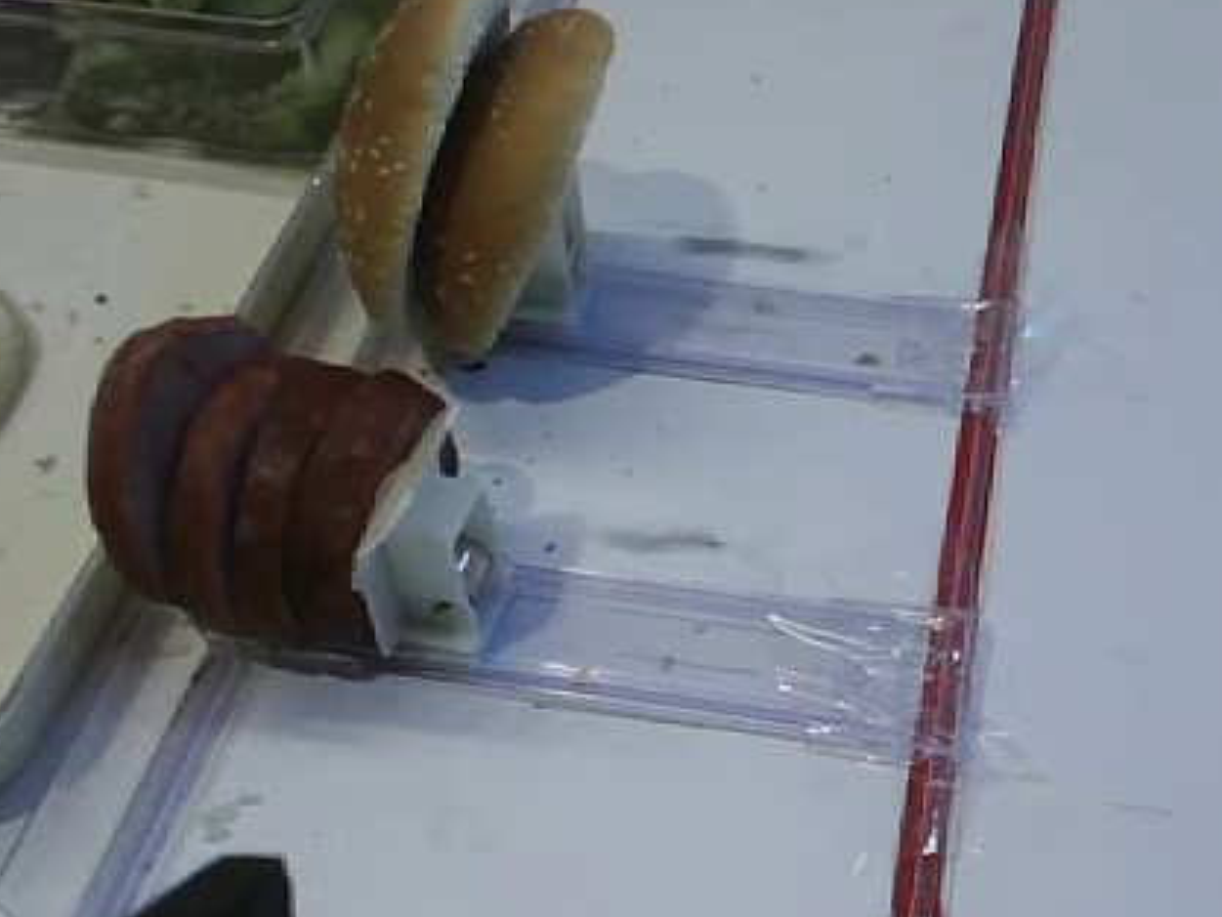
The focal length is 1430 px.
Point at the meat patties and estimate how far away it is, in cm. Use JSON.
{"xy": [256, 487], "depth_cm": 29.2}
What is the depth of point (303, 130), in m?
0.430
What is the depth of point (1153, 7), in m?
0.495
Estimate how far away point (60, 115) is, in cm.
44.2
